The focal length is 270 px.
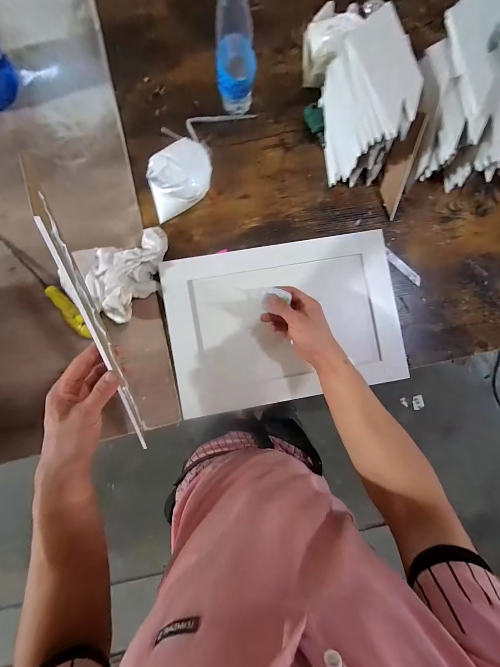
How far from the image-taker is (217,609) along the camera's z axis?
205 millimetres

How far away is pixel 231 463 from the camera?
466mm

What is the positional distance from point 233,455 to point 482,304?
0.594 m

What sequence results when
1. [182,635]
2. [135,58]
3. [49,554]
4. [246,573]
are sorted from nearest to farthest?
1. [182,635]
2. [246,573]
3. [49,554]
4. [135,58]

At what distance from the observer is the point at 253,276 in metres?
0.510

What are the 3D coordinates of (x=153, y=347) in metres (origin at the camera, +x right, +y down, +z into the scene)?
(-0.184, 0.027, 0.508)

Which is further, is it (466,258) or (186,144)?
(466,258)

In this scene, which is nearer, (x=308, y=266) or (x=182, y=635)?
(x=182, y=635)

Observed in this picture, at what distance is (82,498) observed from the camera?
1.057ft

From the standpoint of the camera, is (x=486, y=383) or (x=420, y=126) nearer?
(x=420, y=126)

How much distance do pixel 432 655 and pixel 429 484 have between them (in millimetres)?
181

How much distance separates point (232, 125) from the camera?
530 millimetres

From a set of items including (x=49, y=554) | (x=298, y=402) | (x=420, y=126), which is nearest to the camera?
(x=49, y=554)

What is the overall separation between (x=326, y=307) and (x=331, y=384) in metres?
0.177

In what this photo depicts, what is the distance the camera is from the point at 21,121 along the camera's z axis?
1.701ft

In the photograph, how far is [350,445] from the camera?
1.286ft

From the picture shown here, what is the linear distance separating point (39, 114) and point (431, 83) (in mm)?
710

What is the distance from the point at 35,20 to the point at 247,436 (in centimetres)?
98.8

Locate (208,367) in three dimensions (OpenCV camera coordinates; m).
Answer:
(-0.076, 0.063, 0.487)

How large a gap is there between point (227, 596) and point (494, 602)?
9.10 inches

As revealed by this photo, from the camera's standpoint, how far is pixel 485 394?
1640 mm

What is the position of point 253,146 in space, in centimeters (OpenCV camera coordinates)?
(0.8, -37.3, 52.8)

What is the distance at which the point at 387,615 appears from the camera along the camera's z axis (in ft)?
0.681
